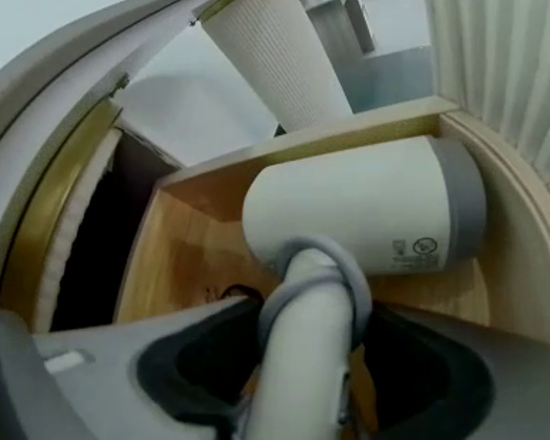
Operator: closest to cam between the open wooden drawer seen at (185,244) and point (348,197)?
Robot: Point (348,197) sits closer.
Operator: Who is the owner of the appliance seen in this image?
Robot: The photo does not indicate who owns it.
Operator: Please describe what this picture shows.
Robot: A wide-angle view from a gripper shows a white and grey hair dryer over an open wooden drawer, with pale ribbed surfaces in the background.
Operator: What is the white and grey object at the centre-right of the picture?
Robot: A hair dryer.
